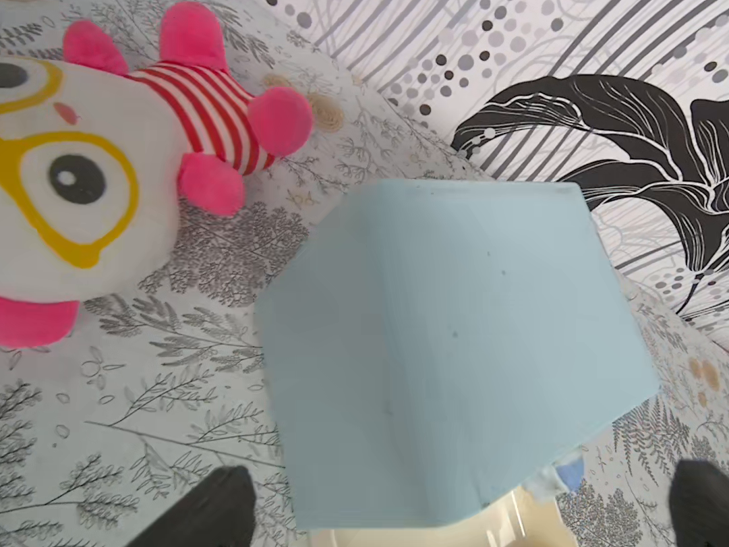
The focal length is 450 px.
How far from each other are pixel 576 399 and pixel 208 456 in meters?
0.21

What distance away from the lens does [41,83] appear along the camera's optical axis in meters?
0.24

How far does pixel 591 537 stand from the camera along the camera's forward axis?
394 mm

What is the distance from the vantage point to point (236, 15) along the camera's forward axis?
1.343ft

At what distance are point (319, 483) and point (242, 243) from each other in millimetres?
162

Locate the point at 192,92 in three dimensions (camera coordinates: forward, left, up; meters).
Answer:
(0.288, 0.099, 0.103)

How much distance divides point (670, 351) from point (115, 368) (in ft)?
1.97

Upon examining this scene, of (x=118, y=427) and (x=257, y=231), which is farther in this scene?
(x=257, y=231)

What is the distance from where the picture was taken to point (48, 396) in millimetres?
273

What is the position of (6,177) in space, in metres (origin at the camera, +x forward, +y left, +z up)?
(0.224, 0.147, 0.040)

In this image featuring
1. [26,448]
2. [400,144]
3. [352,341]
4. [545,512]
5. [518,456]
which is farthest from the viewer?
[400,144]

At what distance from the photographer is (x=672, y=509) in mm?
89

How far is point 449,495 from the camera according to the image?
0.17 metres

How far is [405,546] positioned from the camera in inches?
12.62

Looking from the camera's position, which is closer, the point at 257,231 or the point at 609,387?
the point at 609,387

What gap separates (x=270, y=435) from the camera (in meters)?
0.31

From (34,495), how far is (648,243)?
59.3 centimetres

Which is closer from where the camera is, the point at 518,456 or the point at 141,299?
the point at 518,456

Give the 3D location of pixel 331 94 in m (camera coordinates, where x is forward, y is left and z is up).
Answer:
(0.428, 0.028, 0.158)

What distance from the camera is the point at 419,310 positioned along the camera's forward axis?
7.38 inches

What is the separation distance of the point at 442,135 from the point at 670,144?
24.2 cm

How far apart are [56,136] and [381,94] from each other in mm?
302

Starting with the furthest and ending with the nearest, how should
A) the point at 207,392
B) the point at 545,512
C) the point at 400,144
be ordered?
the point at 400,144, the point at 545,512, the point at 207,392
